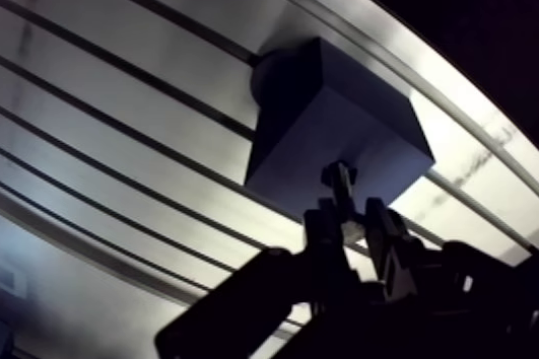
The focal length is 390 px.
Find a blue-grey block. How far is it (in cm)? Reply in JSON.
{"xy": [336, 118], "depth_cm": 18.2}
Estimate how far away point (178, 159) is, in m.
0.29
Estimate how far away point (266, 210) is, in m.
0.32
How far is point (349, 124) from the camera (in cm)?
18.3
